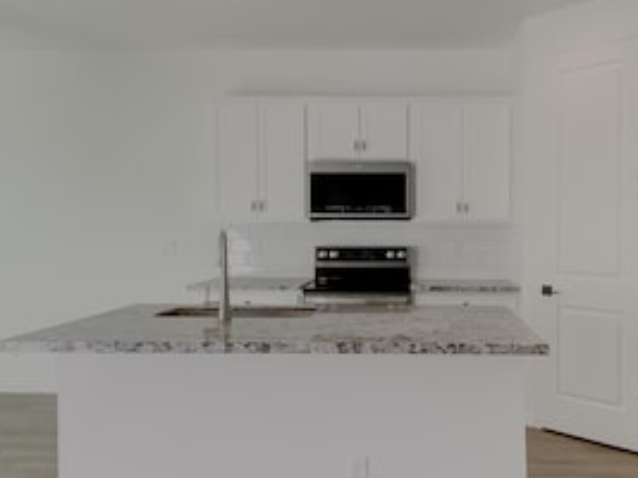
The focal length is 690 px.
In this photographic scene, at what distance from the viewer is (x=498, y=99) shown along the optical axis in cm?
485

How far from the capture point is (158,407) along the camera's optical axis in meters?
2.73

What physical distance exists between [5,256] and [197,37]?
2.28 meters

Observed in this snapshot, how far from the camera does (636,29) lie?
3.78m

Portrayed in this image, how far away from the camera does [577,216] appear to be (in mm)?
4039

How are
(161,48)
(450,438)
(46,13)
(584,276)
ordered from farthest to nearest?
(161,48) > (46,13) > (584,276) > (450,438)

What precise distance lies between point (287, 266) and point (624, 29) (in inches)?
113

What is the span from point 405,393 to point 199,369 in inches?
31.4

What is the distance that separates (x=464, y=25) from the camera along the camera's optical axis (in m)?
4.63

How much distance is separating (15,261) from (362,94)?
9.78 ft

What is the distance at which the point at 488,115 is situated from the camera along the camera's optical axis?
4.86 meters

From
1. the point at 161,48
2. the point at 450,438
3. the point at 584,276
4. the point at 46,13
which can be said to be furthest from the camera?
the point at 161,48

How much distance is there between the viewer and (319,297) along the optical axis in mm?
4844

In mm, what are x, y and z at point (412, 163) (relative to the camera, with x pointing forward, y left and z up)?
(4911, -689, 527)

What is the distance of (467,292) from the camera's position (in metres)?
4.70

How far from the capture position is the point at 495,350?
2.26 meters

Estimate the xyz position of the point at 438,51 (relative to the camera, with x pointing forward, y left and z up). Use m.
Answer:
(5.28, -0.94, 1.42)

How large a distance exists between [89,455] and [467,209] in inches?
120

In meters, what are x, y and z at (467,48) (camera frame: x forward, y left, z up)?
(5.22, -1.15, 1.43)

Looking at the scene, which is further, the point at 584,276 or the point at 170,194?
the point at 170,194

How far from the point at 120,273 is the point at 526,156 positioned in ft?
10.5

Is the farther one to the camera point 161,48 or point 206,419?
point 161,48

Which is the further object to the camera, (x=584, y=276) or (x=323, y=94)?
(x=323, y=94)
